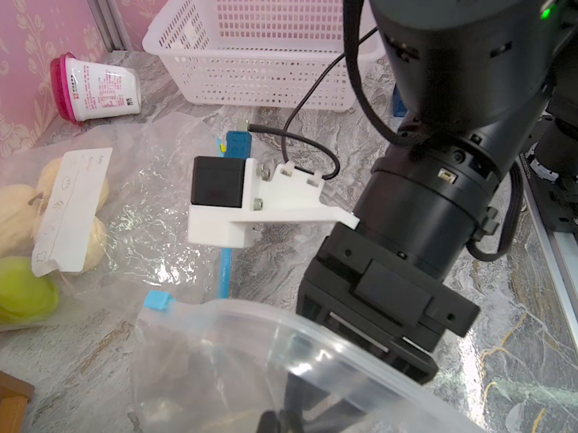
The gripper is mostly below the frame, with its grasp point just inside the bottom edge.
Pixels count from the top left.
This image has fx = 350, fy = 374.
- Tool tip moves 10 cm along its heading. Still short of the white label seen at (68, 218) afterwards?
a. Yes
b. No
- a.
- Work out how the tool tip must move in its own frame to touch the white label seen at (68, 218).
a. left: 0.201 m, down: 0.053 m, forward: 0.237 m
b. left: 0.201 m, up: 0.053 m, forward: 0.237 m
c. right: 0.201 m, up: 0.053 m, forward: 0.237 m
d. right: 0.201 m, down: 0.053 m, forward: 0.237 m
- a.
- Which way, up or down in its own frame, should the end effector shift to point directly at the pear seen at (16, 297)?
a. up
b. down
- b.
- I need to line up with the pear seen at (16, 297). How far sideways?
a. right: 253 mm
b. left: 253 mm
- b.
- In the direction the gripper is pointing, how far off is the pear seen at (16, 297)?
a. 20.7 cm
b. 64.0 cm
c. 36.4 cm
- a.
